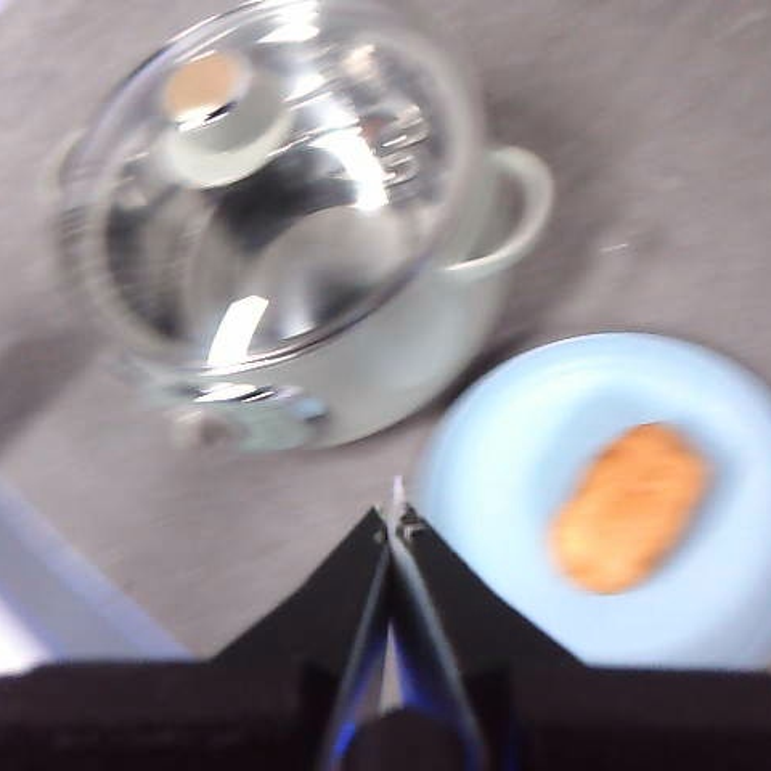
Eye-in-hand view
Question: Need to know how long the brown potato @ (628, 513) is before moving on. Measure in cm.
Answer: 8.8 cm or so.

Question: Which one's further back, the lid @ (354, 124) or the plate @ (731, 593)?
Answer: That would be the lid.

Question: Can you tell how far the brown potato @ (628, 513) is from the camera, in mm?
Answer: The camera is 350 mm from the brown potato @ (628, 513).

